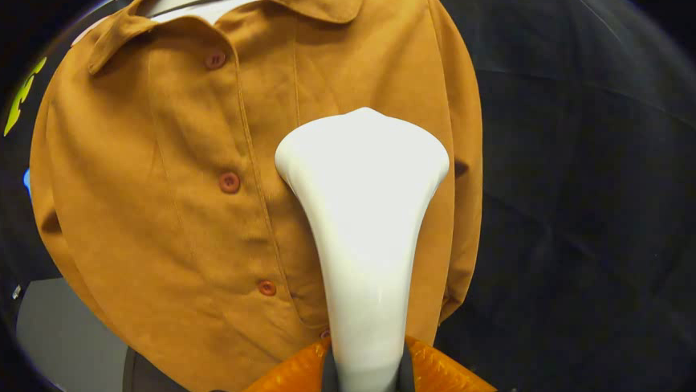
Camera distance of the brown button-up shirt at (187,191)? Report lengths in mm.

~163 millimeters

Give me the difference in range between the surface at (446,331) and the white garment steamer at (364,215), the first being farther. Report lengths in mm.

~570 millimeters

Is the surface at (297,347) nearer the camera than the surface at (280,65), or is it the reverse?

The surface at (280,65)

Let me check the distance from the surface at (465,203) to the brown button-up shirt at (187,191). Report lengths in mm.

~241 millimeters

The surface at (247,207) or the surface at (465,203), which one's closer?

The surface at (247,207)

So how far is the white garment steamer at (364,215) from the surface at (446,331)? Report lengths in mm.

~805 millimeters

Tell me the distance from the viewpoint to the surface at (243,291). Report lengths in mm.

~191 millimeters

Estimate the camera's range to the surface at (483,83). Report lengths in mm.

~568 millimeters

